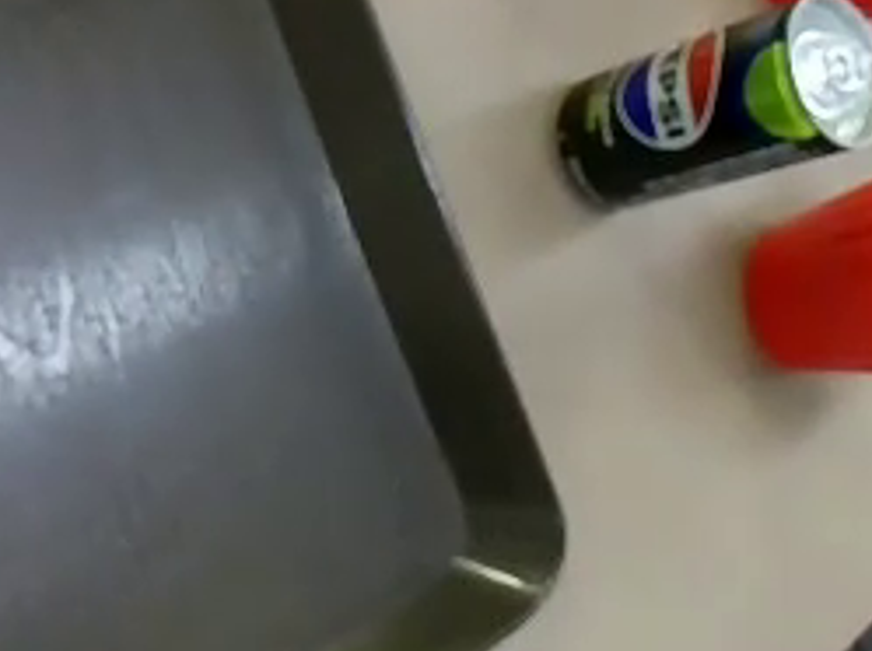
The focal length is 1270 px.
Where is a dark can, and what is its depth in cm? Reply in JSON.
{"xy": [768, 92], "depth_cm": 39.7}
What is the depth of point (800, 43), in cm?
39.4
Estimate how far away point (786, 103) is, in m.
0.394
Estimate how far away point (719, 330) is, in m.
0.513
